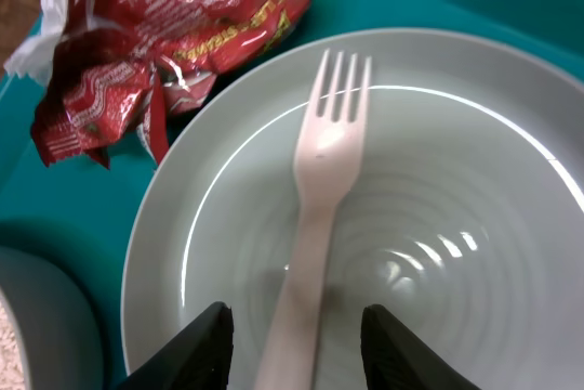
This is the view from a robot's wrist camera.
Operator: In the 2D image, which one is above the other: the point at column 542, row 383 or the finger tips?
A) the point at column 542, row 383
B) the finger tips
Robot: B
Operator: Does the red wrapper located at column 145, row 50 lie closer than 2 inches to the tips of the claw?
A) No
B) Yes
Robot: A
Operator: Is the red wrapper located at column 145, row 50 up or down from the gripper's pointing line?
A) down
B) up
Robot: B
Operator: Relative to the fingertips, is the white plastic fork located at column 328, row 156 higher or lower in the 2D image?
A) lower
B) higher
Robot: B
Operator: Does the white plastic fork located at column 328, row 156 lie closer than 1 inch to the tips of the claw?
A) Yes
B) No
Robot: B
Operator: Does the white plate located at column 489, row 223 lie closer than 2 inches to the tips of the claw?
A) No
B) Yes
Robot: A
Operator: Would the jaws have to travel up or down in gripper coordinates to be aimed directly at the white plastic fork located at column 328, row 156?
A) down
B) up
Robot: B
